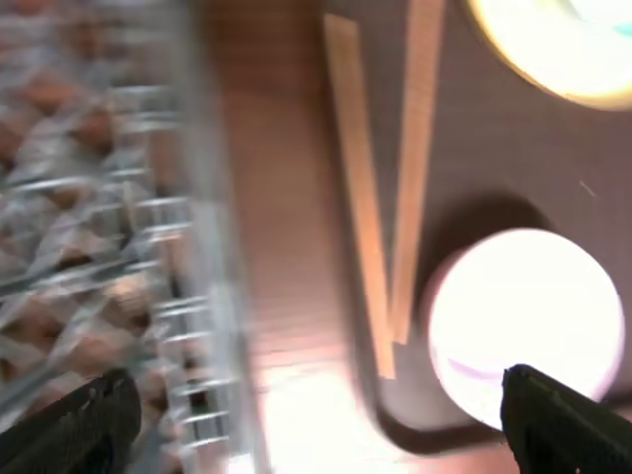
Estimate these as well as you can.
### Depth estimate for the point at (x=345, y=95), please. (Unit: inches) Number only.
11.1

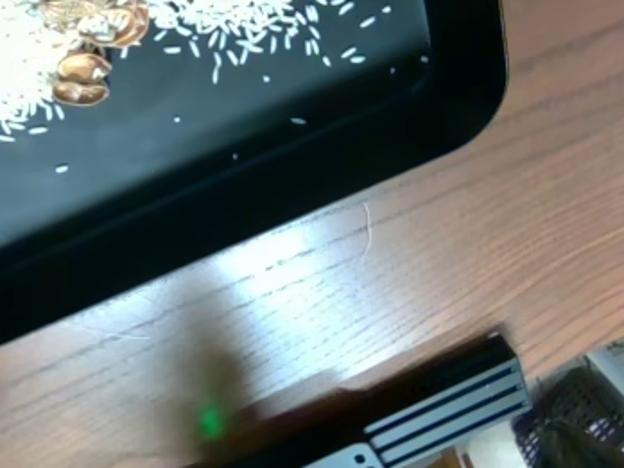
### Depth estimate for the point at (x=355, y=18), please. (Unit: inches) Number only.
9.4

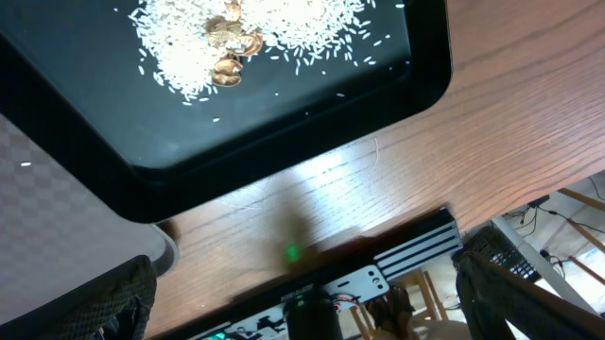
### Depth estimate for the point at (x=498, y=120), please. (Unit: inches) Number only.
11.6

